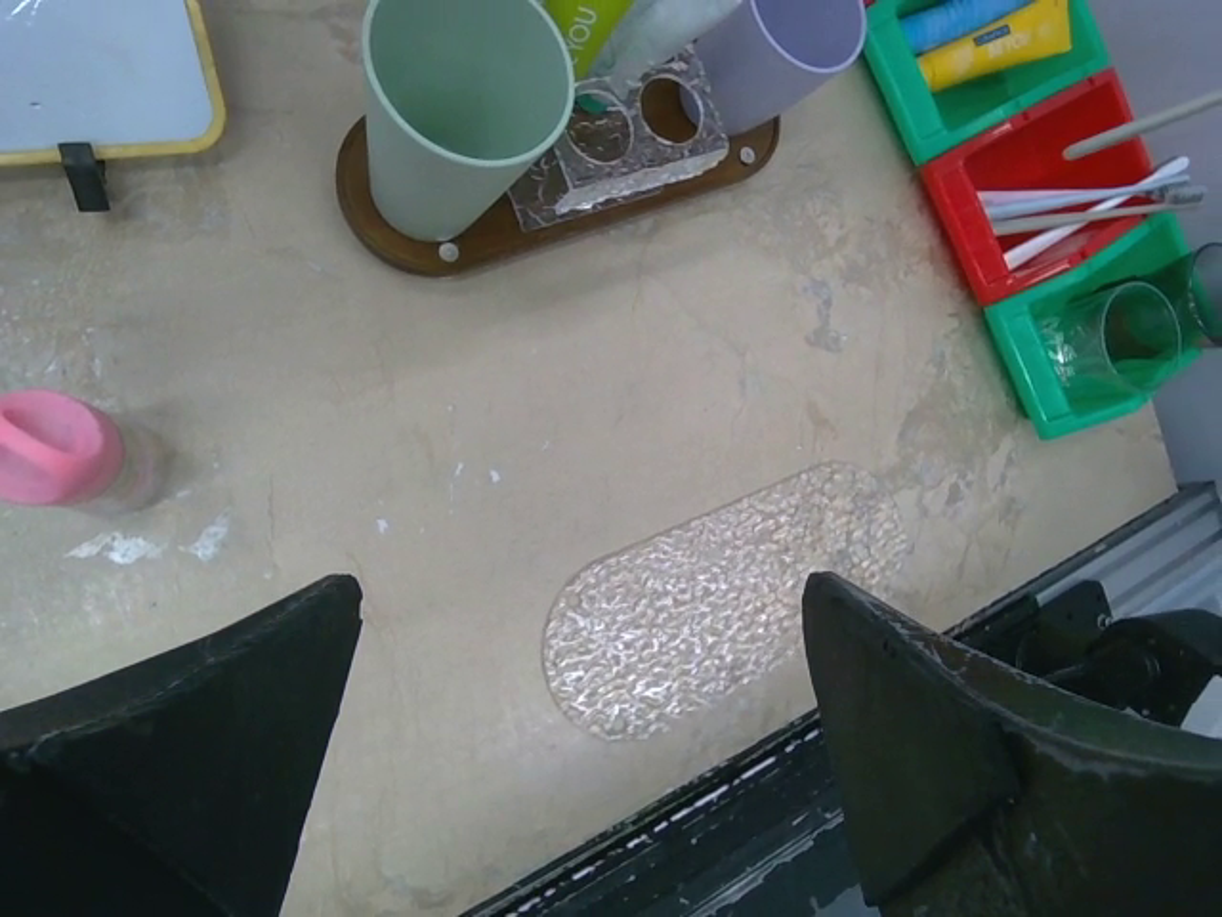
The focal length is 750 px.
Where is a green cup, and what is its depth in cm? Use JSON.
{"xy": [468, 77], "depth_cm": 36.2}
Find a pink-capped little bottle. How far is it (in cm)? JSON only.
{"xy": [65, 453], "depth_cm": 25.8}
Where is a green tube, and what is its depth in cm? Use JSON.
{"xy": [587, 27], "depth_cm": 34.8}
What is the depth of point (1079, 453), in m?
0.66
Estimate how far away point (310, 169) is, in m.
0.42
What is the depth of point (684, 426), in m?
0.50
